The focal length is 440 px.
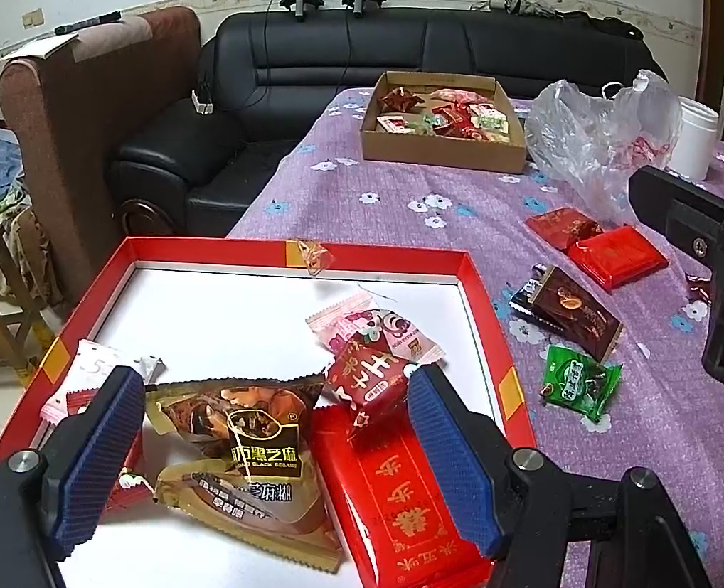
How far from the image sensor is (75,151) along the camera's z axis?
100.9 cm

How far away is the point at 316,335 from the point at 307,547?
5.10 inches

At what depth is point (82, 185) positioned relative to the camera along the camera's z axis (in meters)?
1.080

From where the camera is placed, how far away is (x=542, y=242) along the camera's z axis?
370 mm

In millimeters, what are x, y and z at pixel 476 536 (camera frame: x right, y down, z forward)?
(24, 46, 73)

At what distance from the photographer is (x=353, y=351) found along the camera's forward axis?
21.3cm

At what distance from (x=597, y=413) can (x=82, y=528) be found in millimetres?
261

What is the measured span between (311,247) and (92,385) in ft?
0.560

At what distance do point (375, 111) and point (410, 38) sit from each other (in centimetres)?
100.3

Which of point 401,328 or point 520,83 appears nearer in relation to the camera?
point 401,328

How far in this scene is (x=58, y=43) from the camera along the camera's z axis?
2.692 ft

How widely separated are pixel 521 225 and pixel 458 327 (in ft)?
0.503

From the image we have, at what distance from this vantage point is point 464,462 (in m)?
0.085

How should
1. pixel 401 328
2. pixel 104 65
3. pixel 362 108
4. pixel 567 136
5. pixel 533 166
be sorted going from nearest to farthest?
pixel 401 328 → pixel 567 136 → pixel 533 166 → pixel 362 108 → pixel 104 65

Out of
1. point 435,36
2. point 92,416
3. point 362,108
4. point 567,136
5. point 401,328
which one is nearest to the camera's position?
point 92,416

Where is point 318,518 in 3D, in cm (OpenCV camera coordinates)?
(-1.4, 9.0, 15.8)

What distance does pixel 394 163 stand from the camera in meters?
0.492

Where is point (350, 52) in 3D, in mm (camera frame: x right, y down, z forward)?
(-9, -837, 1375)

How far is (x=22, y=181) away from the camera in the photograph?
1.201 meters

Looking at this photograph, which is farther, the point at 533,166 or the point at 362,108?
the point at 362,108

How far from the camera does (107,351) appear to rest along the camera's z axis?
0.220 meters

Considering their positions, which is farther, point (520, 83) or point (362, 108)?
point (520, 83)

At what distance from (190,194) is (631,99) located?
1149 millimetres
